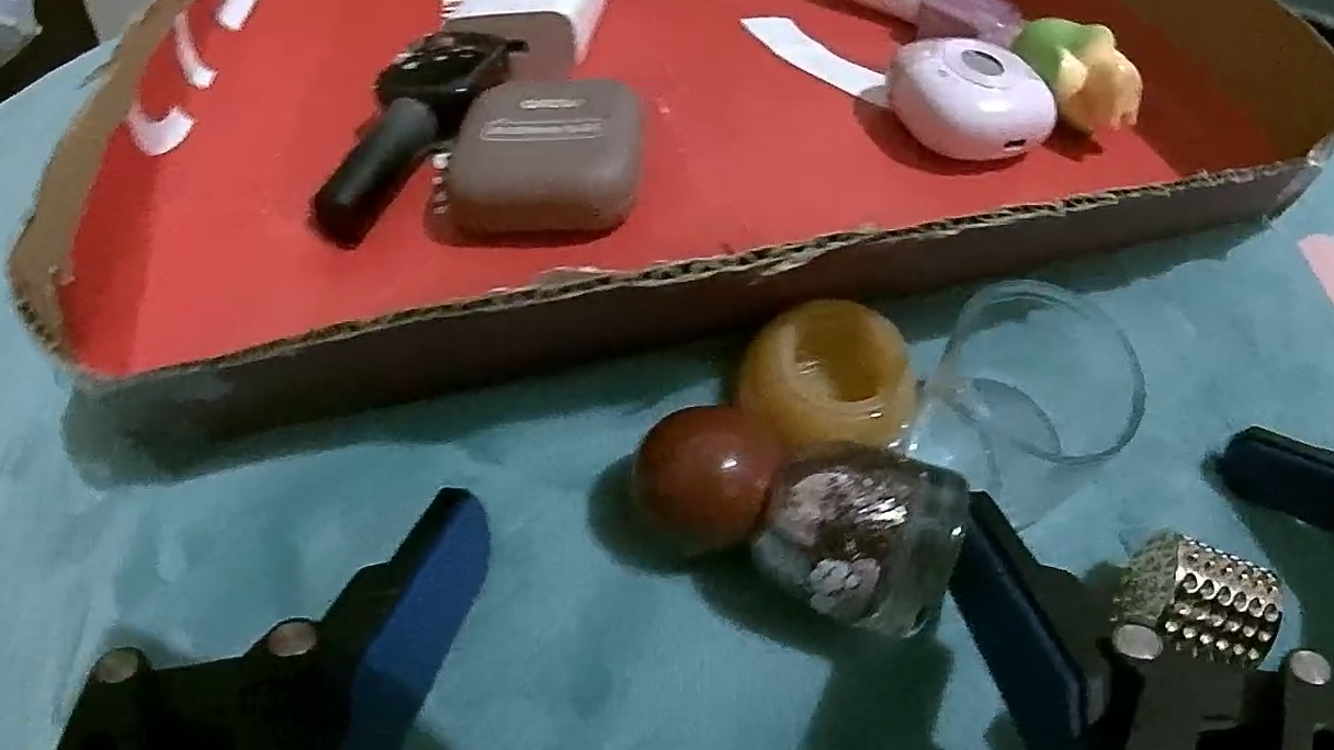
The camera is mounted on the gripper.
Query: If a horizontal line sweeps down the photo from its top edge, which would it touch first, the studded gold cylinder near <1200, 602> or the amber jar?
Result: the amber jar
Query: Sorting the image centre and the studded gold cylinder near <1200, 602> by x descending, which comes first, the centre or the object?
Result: the object
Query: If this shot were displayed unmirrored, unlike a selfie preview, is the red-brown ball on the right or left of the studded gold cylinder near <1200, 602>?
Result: left
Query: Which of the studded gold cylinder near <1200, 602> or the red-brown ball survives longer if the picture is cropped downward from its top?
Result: the studded gold cylinder
